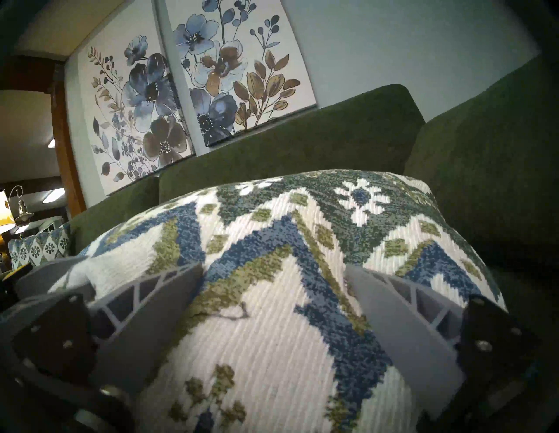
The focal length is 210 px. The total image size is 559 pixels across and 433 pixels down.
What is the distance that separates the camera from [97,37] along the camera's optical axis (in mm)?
1128

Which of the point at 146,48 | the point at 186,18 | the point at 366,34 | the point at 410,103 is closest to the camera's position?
the point at 410,103

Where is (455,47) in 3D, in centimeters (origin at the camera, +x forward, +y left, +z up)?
(76.5, -87.4, 80.8)

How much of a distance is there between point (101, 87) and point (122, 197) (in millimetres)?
994

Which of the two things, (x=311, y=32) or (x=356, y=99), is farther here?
(x=311, y=32)

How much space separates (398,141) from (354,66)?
595 mm

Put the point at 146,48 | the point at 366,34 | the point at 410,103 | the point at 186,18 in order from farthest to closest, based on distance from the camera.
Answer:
the point at 146,48, the point at 186,18, the point at 366,34, the point at 410,103

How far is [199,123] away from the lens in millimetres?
1101

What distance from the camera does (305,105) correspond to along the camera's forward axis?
3.187 feet

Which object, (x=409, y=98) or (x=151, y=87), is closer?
(x=409, y=98)

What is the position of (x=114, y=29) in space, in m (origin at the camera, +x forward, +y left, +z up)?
(1.088, 1.131, 1.283)

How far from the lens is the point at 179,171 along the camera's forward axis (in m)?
0.815

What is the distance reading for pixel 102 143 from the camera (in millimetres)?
1281

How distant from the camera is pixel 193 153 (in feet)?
3.804

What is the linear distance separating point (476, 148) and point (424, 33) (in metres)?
1.062

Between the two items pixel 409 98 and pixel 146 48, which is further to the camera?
pixel 146 48

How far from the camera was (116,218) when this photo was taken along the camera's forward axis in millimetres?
840

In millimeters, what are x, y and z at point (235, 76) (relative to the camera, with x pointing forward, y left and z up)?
(1007, 208, 690)

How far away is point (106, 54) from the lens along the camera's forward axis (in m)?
1.139

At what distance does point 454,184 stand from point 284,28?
3.574 ft

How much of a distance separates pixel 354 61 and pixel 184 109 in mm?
921

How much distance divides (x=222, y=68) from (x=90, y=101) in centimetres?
108.1

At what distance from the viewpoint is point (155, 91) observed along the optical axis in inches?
44.00
